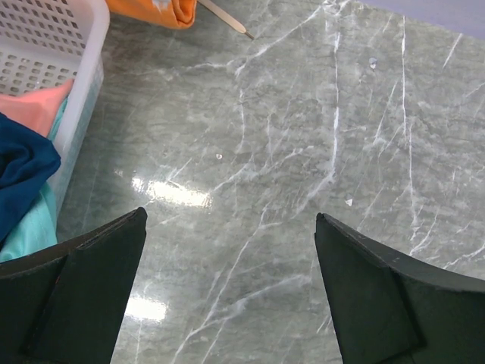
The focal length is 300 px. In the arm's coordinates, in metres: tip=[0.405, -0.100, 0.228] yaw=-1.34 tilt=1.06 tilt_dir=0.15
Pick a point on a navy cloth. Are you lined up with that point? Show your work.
Navy cloth: at (21, 178)
Spot straight below the gripper: (211, 228)
Offset right in the picture ≈ -0.152 m
Offset up in the picture ≈ 0.033 m
Picture right, in the arm's axes = (cos(yaw), sin(yaw)) = (cos(-1.34), sin(-1.34)) = (0.229, -0.973)
Picture up, in the arm's axes = (-sin(yaw), cos(yaw)) = (0.973, 0.229)
Move = offset right × picture right + offset up × picture up = -0.152 × (0.229, -0.973) + 0.033 × (0.973, 0.229) = (-0.003, 0.155) m
Target = tip + move = (0.405, -0.100) + (-0.003, 0.155) = (0.402, 0.055) m
Distance to move = √((-0.003)² + 0.155²) = 0.155 m
Lined up (within 0.02 m)? 0.155 ≥ 0.02, so no
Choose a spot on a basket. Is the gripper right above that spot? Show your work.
Basket: at (70, 47)
Spot straight below the gripper: (211, 228)
Offset right in the picture ≈ -0.170 m
Offset up in the picture ≈ 0.201 m
Picture right, in the arm's axes = (cos(yaw), sin(yaw)) = (cos(-1.34), sin(-1.34)) = (0.229, -0.973)
Picture up, in the arm's axes = (-sin(yaw), cos(yaw)) = (0.973, 0.229)
Move = offset right × picture right + offset up × picture up = -0.170 × (0.229, -0.973) + 0.201 × (0.973, 0.229) = (0.157, 0.211) m
Target = tip + move = (0.405, -0.100) + (0.157, 0.211) = (0.562, 0.111) m
Distance to move = √(0.157² + 0.211²) = 0.263 m
Lined up (within 0.02 m)? 0.263 ≥ 0.02, so no
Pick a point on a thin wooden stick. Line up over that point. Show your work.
Thin wooden stick: at (224, 18)
Spot straight below the gripper: (211, 228)
Offset right in the picture ≈ 0.007 m
Offset up in the picture ≈ 0.277 m
Picture right, in the arm's axes = (cos(yaw), sin(yaw)) = (cos(-1.34), sin(-1.34)) = (0.229, -0.973)
Picture up, in the arm's axes = (-sin(yaw), cos(yaw)) = (0.973, 0.229)
Move = offset right × picture right + offset up × picture up = 0.007 × (0.229, -0.973) + 0.277 × (0.973, 0.229) = (0.271, 0.057) m
Target = tip + move = (0.405, -0.100) + (0.271, 0.057) = (0.676, -0.043) m
Distance to move = √(0.271² + 0.057²) = 0.277 m
Lined up to begin with (within 0.02 m)? 0.277 ≥ 0.02, so no
